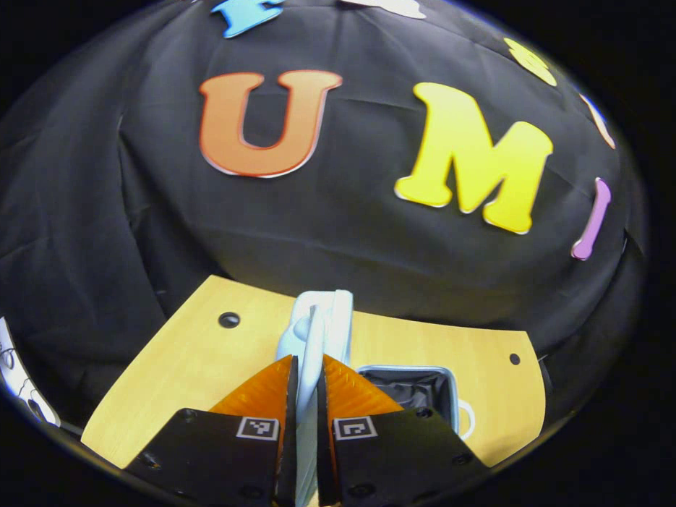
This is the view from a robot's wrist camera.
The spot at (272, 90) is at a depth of 33 centimetres.
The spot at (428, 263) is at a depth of 51 centimetres.
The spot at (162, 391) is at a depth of 26 centimetres.
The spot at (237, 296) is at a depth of 55 centimetres.
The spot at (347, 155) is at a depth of 40 centimetres.
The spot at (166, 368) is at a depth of 31 centimetres.
